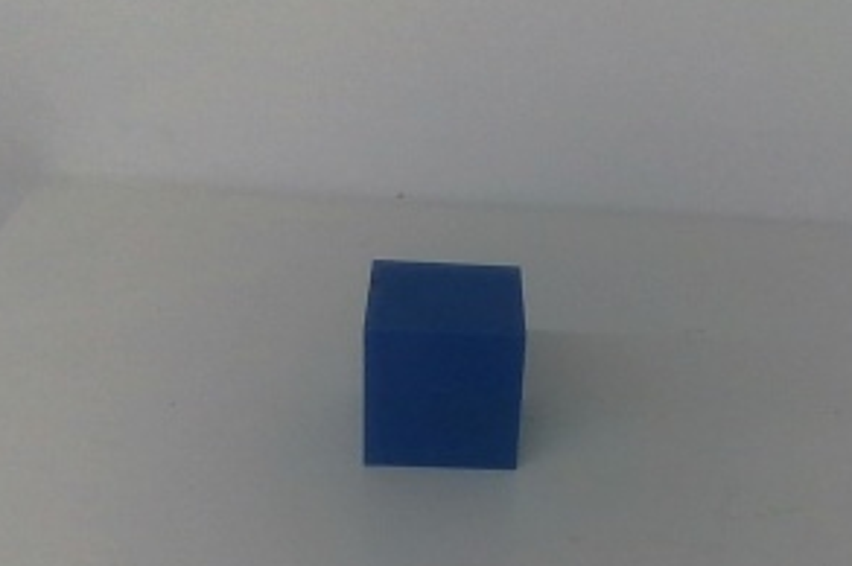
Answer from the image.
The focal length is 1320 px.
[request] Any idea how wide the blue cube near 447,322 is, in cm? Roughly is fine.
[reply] 5
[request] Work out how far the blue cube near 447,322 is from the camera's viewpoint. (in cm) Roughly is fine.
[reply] 41
